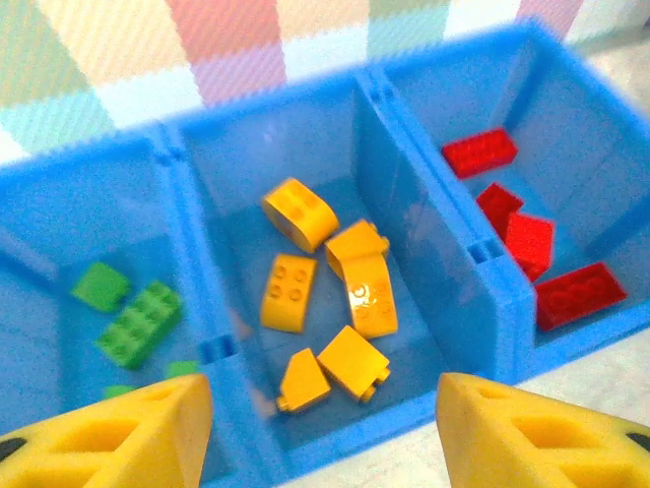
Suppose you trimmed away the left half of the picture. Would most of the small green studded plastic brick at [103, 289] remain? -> No.
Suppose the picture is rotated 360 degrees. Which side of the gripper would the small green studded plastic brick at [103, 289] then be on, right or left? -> Left.
